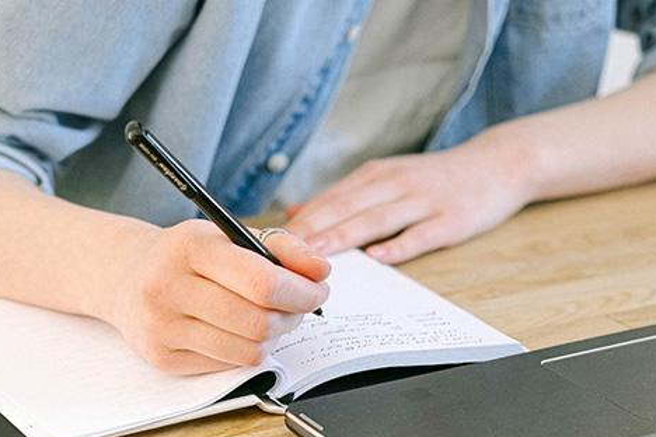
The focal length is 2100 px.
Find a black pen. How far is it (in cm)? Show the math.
Position in the image: (195, 191)
Edge pixels: (126, 125), (321, 313)
Size in pixels = √((321 − 126)² + (313 − 125)²) = 271 px
Physical size ≈ 12.2 cm
Distance = focal length × physical size / size in pixels = 2100 × 12.2 / 271 = 94.5 cm
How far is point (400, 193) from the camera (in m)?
1.165
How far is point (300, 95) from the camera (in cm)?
121.8
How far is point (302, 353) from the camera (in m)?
0.970
